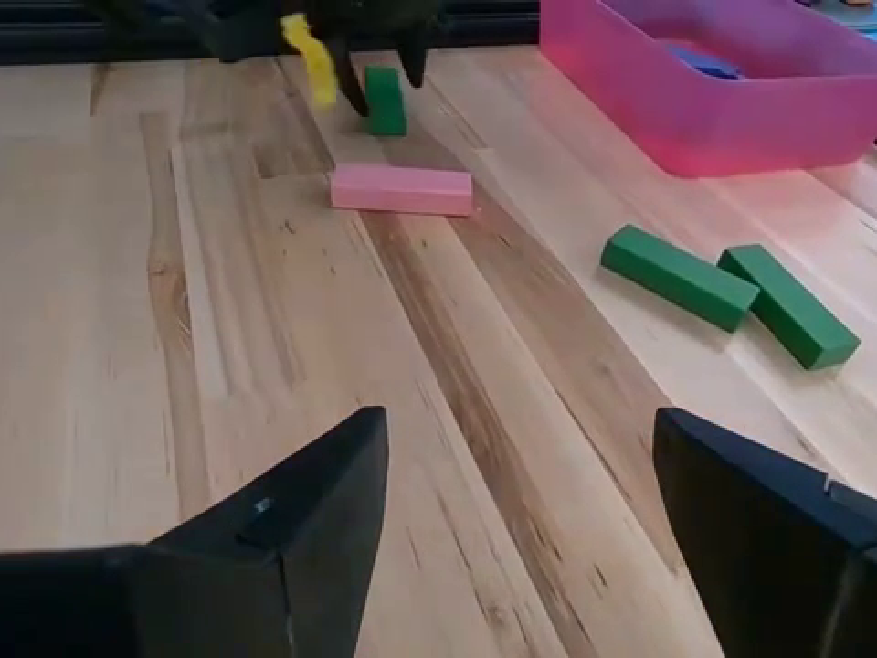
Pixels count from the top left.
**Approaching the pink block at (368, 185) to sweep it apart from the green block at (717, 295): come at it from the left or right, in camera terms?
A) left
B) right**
B)

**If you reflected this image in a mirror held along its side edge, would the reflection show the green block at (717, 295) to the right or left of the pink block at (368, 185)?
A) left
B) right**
A)

